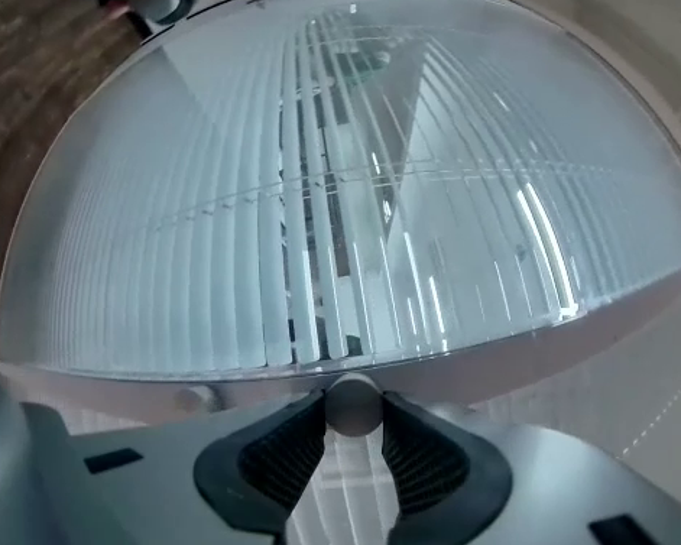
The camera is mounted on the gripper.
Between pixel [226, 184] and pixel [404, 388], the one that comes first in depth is pixel [404, 388].
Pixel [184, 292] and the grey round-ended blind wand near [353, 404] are 5.3in apart.
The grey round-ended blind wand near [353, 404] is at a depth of 4.0in.
